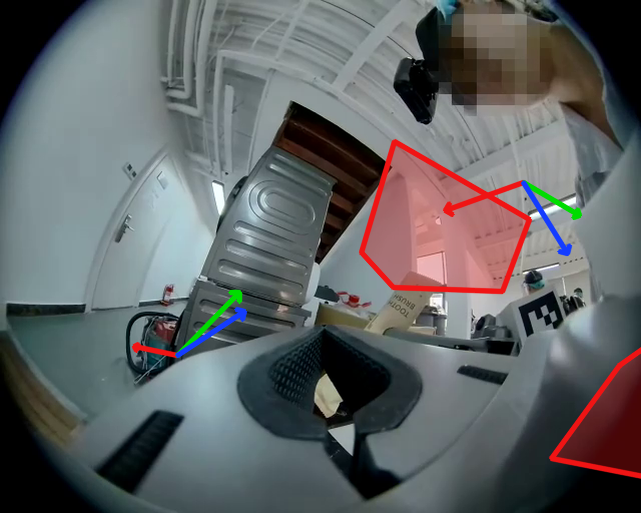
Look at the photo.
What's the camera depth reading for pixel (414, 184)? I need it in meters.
1.5
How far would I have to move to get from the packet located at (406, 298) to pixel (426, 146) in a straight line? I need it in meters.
2.0
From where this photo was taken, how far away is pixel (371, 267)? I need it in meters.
1.6
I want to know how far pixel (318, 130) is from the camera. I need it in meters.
1.3
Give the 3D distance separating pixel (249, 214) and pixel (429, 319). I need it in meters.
1.7
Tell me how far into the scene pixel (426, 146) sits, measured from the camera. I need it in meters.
1.3
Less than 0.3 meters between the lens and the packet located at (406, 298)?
Yes
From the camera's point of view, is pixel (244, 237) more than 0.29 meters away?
Yes
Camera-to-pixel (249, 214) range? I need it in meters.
0.7
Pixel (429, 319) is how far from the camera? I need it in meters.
1.2
